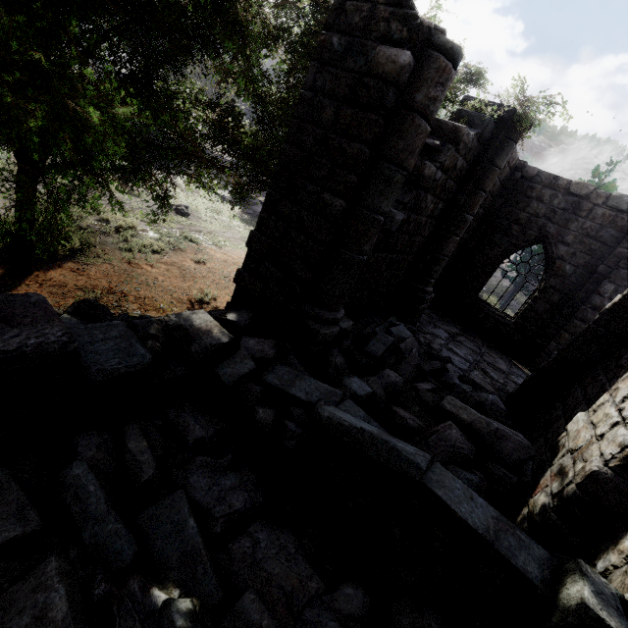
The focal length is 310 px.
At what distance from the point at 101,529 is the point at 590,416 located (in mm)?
5015

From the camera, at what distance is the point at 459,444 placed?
4.17 meters

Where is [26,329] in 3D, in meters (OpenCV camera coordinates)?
(-2.36, 0.12, 2.58)

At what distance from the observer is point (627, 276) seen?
31.3 ft

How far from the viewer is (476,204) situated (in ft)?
27.0

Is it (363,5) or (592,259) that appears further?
(592,259)

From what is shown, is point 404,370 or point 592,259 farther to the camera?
point 592,259

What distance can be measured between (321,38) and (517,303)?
120 ft

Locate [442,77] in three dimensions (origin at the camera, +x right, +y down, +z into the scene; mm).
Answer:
(1499, -2774, 3676)

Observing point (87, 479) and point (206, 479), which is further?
point (206, 479)

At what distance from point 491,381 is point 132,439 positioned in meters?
8.83

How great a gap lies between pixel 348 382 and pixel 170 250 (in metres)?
7.91

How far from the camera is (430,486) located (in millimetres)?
2666

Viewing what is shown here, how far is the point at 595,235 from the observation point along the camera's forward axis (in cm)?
1029

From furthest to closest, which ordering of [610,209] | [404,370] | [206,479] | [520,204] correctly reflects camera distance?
[520,204]
[610,209]
[404,370]
[206,479]

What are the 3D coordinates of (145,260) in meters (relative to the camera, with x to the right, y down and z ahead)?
(-4.65, -1.48, 8.67)

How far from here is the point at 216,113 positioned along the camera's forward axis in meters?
7.47

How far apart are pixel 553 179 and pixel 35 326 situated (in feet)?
46.3

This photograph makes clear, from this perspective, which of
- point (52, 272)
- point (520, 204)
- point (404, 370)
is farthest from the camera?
point (520, 204)

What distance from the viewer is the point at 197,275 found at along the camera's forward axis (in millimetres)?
9258

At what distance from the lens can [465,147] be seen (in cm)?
672

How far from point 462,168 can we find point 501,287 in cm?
3747

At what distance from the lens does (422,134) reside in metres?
3.97
